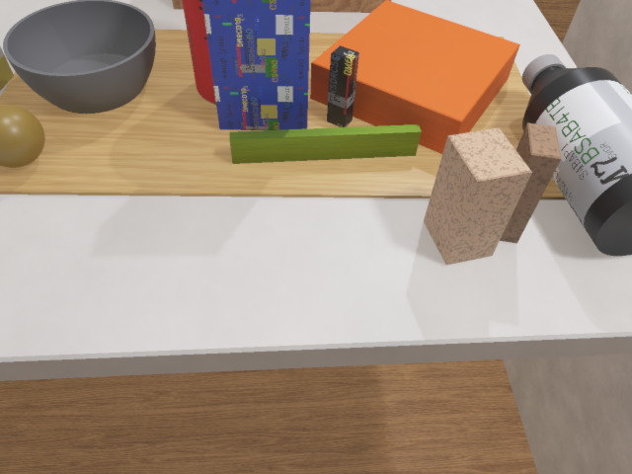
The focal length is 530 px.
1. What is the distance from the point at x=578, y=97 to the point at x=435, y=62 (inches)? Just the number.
4.5
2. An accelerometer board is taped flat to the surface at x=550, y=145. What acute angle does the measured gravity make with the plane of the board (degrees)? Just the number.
90
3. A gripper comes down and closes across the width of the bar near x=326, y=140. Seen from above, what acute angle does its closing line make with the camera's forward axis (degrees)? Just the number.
6
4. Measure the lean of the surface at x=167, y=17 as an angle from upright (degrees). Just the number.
90
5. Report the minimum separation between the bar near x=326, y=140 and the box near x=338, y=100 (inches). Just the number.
1.0
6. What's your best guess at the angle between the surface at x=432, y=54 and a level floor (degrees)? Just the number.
0
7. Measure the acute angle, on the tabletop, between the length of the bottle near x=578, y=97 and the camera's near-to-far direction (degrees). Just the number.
12
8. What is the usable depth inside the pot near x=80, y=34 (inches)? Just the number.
1.6
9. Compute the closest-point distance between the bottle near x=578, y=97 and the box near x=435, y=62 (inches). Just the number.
0.6
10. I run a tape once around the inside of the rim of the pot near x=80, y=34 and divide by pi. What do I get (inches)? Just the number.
4.1
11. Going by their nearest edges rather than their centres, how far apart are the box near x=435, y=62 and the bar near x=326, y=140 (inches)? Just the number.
0.2
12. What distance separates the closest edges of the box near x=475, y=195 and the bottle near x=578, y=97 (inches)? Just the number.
2.0
